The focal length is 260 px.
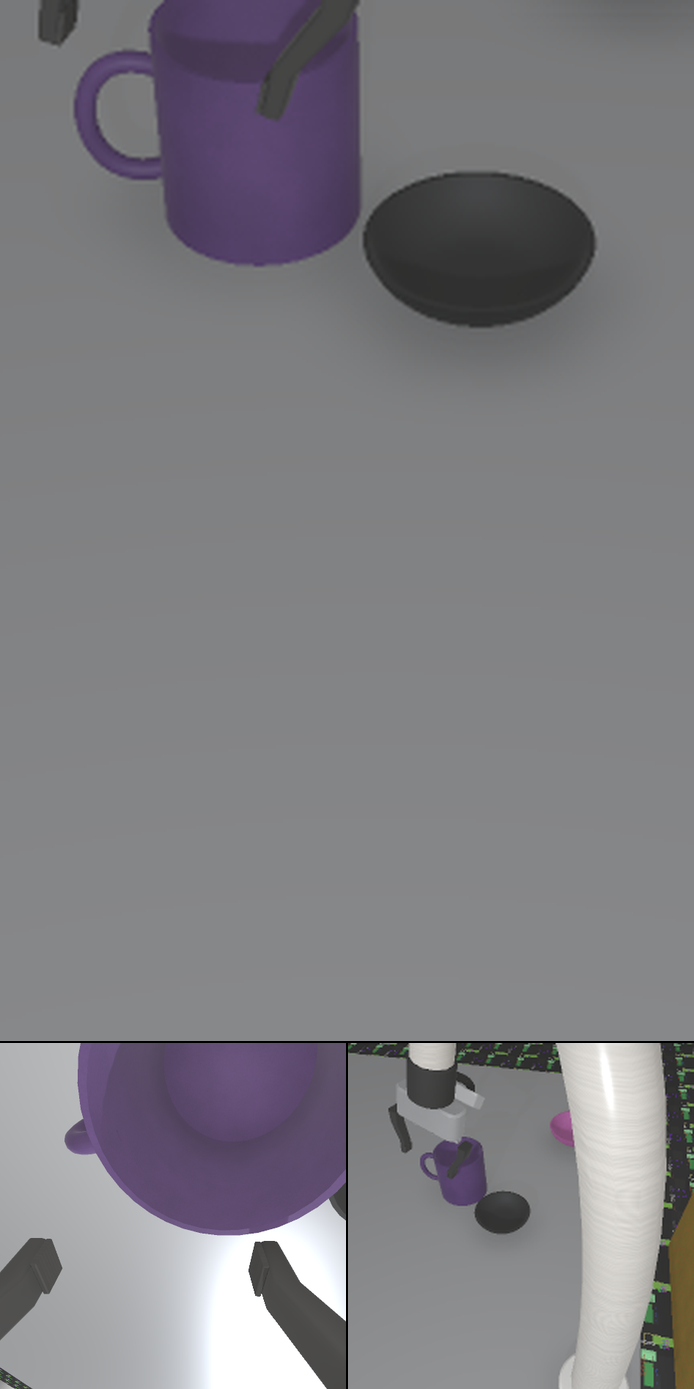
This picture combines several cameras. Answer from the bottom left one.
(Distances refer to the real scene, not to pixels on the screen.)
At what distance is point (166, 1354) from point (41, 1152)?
367 millimetres

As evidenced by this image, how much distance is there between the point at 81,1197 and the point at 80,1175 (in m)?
0.026

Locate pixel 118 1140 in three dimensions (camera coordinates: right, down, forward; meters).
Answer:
(-0.022, -0.031, 0.108)

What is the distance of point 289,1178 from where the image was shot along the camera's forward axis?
111 millimetres

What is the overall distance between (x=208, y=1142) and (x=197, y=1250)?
0.119 meters

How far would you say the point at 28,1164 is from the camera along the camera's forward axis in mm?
242

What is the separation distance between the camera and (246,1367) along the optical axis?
0.392 metres

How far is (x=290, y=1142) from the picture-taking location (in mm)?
133

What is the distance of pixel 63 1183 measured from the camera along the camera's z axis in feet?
0.806

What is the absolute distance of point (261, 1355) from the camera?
35.7cm

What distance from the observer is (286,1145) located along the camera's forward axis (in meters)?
0.135

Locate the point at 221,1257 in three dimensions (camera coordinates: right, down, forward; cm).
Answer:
(4.8, 4.1, 25.5)

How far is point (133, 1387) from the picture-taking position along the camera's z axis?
0.589 m

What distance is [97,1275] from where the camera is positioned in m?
0.330

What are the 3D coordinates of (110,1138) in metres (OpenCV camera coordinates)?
(-0.024, -0.030, 0.104)

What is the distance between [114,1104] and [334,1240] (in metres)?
0.199

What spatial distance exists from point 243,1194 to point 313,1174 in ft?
0.109

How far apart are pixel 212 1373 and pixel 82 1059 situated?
487 mm
